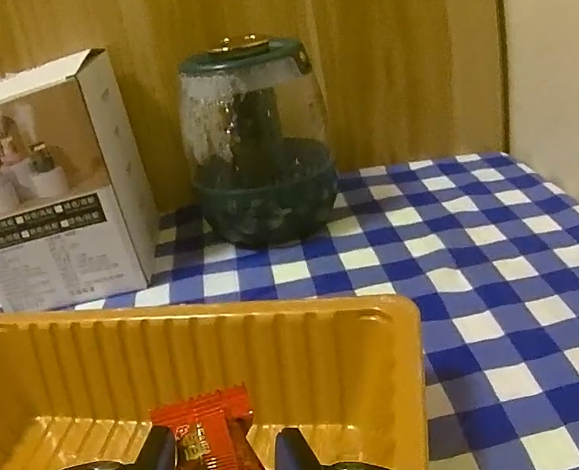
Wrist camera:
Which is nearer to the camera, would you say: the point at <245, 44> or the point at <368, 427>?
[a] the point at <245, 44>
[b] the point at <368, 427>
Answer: b
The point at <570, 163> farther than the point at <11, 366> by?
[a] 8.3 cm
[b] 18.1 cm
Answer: b
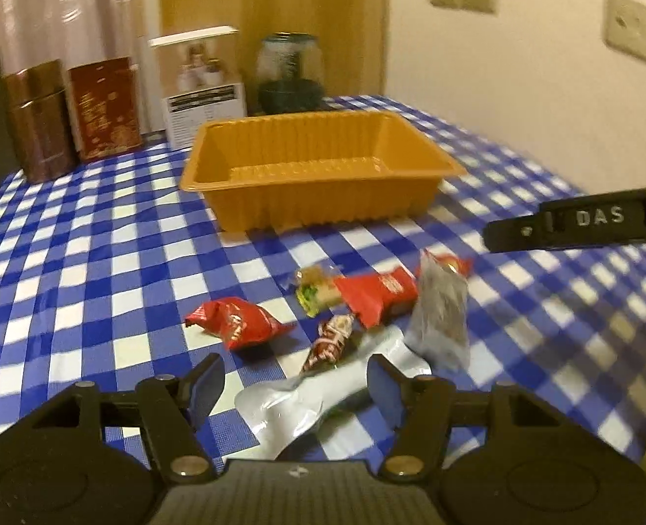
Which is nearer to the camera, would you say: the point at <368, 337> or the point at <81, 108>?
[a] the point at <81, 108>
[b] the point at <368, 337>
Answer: b
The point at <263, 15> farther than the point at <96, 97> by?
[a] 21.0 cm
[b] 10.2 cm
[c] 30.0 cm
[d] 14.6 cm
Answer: d
